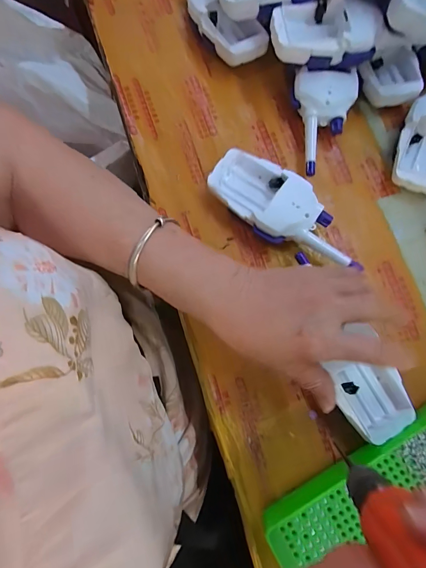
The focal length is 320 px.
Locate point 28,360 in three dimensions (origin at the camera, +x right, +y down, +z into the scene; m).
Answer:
(-0.088, 0.037, 0.155)

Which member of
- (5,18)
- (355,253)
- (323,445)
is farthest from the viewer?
(5,18)

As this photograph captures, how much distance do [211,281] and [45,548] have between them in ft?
0.528

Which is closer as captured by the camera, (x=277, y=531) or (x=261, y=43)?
(x=277, y=531)

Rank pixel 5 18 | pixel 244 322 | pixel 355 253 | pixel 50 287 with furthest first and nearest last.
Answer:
pixel 5 18 → pixel 355 253 → pixel 244 322 → pixel 50 287

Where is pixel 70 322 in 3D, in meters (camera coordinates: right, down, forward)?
(-0.081, 0.022, 0.185)

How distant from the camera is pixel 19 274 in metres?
0.170

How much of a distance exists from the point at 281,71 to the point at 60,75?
286mm

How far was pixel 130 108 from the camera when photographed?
1.183 feet

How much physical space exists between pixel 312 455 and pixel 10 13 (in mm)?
611

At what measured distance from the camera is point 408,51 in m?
0.345

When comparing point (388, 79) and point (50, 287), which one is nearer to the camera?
point (50, 287)

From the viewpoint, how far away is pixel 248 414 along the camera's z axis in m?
0.297

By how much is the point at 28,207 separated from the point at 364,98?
361 millimetres

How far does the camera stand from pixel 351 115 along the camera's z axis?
1.181ft

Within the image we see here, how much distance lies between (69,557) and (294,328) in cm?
16.4

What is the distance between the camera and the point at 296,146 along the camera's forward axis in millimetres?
352

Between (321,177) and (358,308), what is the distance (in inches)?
7.12

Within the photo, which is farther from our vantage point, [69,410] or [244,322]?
[244,322]

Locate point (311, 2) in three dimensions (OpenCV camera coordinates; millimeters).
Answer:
(97, -277, 318)

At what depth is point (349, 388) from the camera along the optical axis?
267 millimetres

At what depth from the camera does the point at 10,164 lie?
220 millimetres

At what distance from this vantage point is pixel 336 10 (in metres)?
0.318
